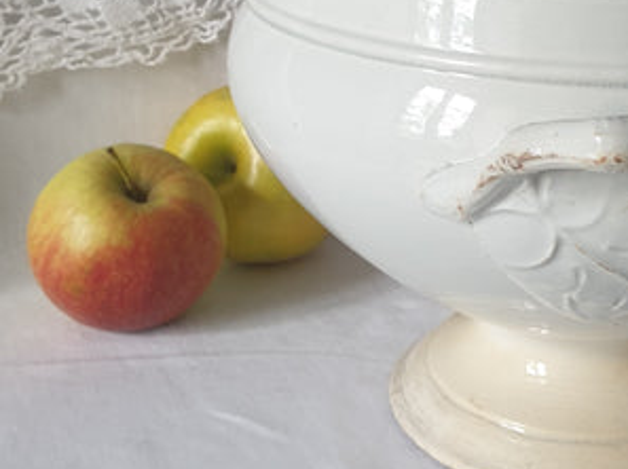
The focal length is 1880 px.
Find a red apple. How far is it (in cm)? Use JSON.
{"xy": [125, 237], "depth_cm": 71.9}
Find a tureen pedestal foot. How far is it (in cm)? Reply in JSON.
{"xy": [582, 413], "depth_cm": 65.4}
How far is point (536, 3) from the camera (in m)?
0.543
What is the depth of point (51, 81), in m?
0.808
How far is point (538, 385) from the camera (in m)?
0.662
